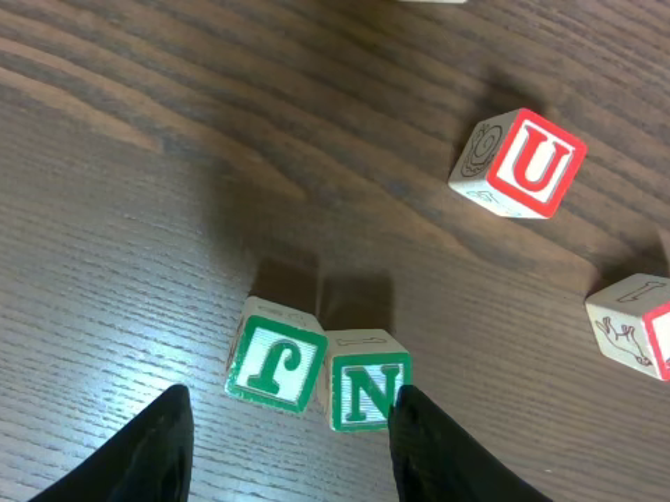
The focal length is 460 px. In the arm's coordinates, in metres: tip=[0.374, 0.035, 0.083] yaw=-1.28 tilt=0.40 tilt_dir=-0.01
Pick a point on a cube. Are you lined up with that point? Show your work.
Cube: at (279, 343)
Going straight down, the gripper lands at: (262, 336)
Gap right in the picture: about 0.005 m
Gap up in the picture: about -0.003 m
Picture right, in the arm's axes = (cos(yaw), sin(yaw)) = (cos(-1.28), sin(-1.28)) = (0.287, -0.958)
Picture up, in the arm's axes = (-sin(yaw), cos(yaw)) = (0.958, 0.287)
Move = gap right * picture right + gap up * picture up = 0.005 * (0.287, -0.958) + (-0.003) * (0.958, 0.287) = (-0.001, -0.006) m
New position = tip + move = (0.374, 0.035) + (-0.001, -0.006) = (0.373, 0.029) m
Distance to move = sqrt((-0.001)^2 + (-0.006)^2) = 0.006 m
Lined up (within 0.02 m)? 0.006 < 0.02, so yes
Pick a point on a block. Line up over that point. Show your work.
Block: at (522, 158)
Going straight down, the gripper lands at: (262, 336)
Gap right in the picture: about 0.092 m
Gap up in the picture: about 0.062 m
Picture right, in the arm's axes = (cos(yaw), sin(yaw)) = (cos(-1.28), sin(-1.28)) = (0.287, -0.958)
Picture up, in the arm's axes = (-sin(yaw), cos(yaw)) = (0.958, 0.287)
Move = gap right * picture right + gap up * picture up = 0.092 * (0.287, -0.958) + 0.062 * (0.958, 0.287) = (0.086, -0.070) m
New position = tip + move = (0.374, 0.035) + (0.086, -0.070) = (0.460, -0.035) m
Distance to move = sqrt(0.086^2 + (-0.070)^2) = 0.111 m
Already lined up (within 0.02 m)? 0.111 >= 0.02, so no
